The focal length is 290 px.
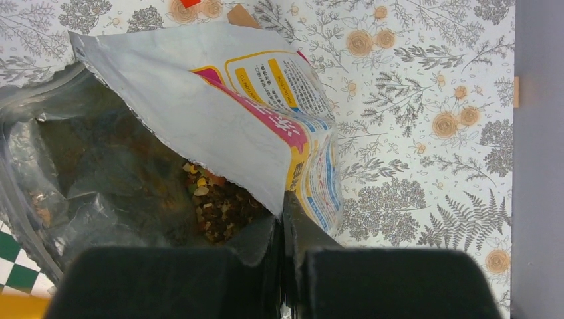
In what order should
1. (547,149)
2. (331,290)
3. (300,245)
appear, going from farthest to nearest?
(547,149) > (300,245) > (331,290)

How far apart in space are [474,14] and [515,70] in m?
0.110

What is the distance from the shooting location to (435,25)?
1.421 ft

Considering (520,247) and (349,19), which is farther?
(520,247)

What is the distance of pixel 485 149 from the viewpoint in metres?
0.448

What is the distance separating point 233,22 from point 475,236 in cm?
49.1

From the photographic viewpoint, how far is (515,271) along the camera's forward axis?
0.469 metres

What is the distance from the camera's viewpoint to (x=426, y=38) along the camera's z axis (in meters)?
0.434

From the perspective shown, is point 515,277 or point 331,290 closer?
point 331,290

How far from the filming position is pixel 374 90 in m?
0.434

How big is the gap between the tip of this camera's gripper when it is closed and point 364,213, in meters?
0.326

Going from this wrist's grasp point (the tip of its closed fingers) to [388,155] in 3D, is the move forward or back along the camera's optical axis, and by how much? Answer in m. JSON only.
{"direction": "forward", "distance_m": 0.292}

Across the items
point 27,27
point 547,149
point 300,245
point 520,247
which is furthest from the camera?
point 520,247

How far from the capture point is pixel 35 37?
406 mm

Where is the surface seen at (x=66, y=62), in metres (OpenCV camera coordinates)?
(-0.314, -0.144, 0.410)

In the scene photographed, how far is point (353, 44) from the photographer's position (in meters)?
0.429

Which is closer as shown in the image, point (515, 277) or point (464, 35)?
point (464, 35)

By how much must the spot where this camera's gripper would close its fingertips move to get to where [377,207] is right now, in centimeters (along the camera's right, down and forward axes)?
(14.4, 5.1, 29.5)

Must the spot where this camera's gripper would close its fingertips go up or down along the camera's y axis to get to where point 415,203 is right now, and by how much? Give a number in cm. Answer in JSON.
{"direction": "down", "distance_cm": 4.5}

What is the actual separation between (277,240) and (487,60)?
507 mm

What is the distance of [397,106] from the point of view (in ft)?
1.435

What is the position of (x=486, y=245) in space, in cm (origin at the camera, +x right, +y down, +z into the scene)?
(32.4, 13.3, 45.7)

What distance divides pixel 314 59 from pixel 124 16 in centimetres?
28.3

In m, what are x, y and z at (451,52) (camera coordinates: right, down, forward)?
(0.256, -0.170, 0.436)

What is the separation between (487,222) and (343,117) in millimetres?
287

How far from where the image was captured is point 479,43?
43.8 centimetres

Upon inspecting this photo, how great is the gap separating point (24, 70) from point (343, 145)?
473 millimetres
